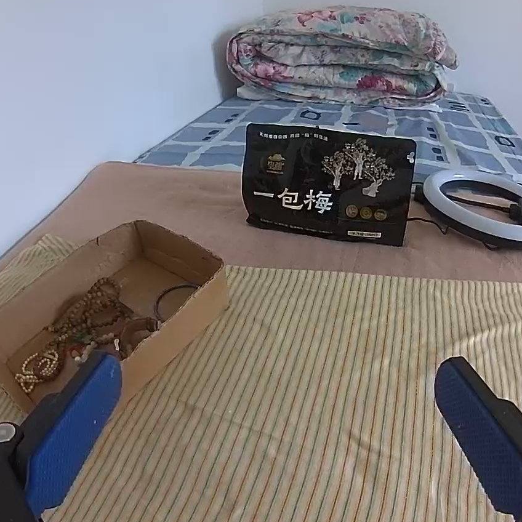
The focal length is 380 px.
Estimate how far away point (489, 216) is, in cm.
55.7
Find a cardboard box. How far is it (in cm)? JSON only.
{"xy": [143, 256], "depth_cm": 49.3}
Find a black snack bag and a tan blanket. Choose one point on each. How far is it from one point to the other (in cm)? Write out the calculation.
Black snack bag: pixel (331, 184), depth ≈ 50.5 cm
Tan blanket: pixel (290, 470), depth ≈ 26.9 cm
Gap across the image ≈ 27.2 cm
Depth gap = 50.5 - 26.9 = 23.6 cm
Distance = sqrt(gap across the image^2 + depth gap^2) = sqrt(27.2^2 + 23.6^2) = 36.0 cm
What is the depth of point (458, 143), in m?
0.883
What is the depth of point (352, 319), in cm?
40.2
